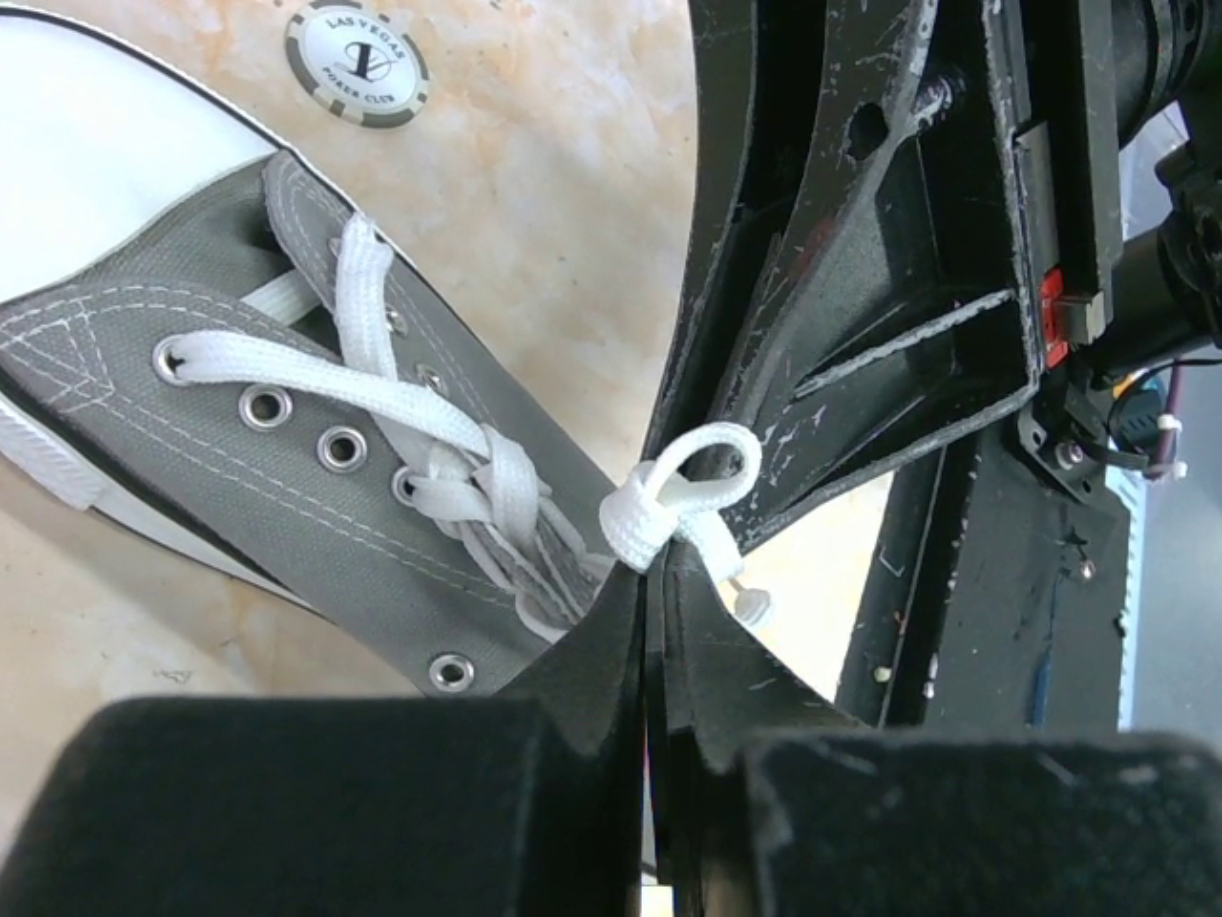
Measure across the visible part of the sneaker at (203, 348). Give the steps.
Physical size ≈ 8.7 cm
Edge pixels: (70, 505), (339, 189)
Size in pixels = √((339 − 70)² + (505 − 189)²) = 415 px
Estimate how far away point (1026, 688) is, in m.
0.34
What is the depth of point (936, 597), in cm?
33.1
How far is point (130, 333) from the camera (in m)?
0.15
